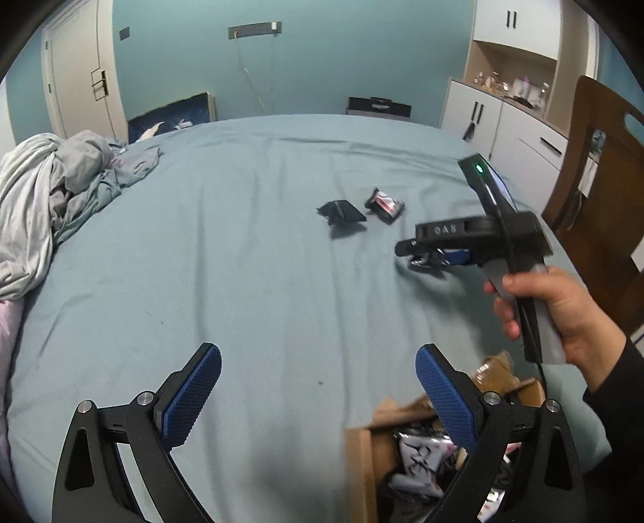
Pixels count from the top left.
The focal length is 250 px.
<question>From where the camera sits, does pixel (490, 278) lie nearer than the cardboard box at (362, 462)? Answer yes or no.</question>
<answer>No</answer>
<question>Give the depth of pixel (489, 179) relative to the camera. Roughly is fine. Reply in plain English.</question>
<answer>Pixel (489, 179) has a depth from the camera of 18 centimetres.</answer>
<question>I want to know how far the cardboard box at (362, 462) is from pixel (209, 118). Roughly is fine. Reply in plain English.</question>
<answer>A straight line from the cardboard box at (362, 462) to pixel (209, 118) would be 179 centimetres long.</answer>
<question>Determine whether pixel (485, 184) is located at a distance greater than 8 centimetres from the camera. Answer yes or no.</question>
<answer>Yes</answer>
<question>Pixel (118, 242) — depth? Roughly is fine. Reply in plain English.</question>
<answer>Pixel (118, 242) is at a depth of 33 centimetres.</answer>
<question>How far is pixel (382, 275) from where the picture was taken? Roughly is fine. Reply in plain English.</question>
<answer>The distance from the camera to pixel (382, 275) is 30 centimetres.</answer>
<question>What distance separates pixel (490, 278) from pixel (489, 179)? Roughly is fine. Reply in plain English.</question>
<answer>The estimated distance from pixel (489, 179) to pixel (490, 278) is 10 centimetres.</answer>
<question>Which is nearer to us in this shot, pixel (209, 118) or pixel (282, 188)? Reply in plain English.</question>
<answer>Pixel (209, 118) and pixel (282, 188) differ in depth, and the closer of them is pixel (282, 188).</answer>
